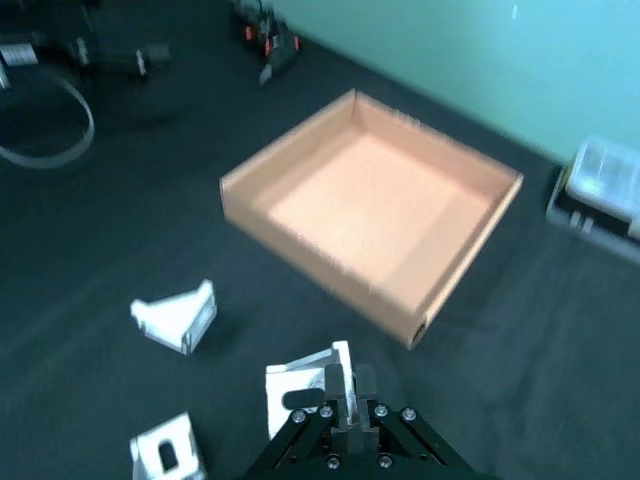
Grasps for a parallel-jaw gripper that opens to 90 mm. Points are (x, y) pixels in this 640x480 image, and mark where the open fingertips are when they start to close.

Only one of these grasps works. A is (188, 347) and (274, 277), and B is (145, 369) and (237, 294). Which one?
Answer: B

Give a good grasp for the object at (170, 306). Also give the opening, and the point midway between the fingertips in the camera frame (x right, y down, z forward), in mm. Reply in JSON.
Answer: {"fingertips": [[121, 339], [236, 313]], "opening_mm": 80, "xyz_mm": [-99, 61, 281]}

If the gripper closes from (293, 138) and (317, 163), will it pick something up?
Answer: Yes

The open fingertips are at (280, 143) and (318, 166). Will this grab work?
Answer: Yes

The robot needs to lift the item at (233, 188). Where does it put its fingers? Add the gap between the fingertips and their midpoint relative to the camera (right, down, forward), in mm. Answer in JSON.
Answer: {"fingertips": [[451, 249], [484, 265]], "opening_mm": 31, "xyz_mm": [131, 14, 347]}

